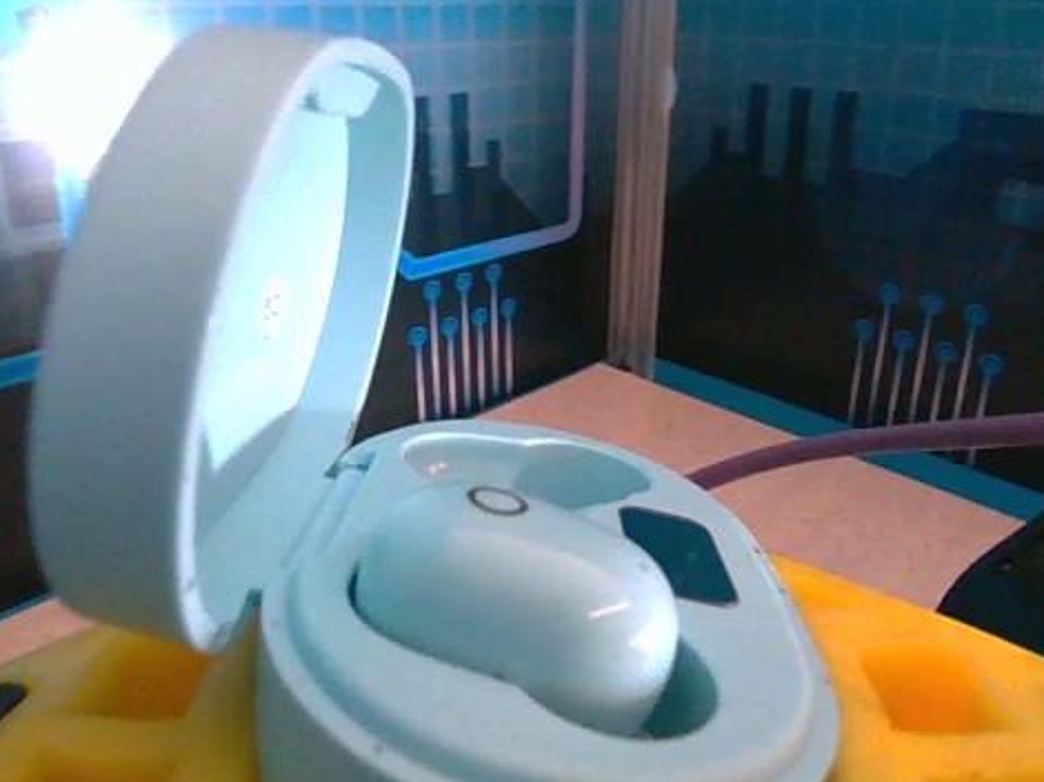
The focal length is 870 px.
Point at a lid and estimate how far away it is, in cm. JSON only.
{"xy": [214, 318], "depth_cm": 4.6}
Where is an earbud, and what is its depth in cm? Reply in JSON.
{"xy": [492, 580], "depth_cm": 5.4}
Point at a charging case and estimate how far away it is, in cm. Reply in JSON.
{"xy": [221, 158], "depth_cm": 4.7}
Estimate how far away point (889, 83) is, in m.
0.720
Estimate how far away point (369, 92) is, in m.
0.075
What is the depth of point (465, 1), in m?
0.726
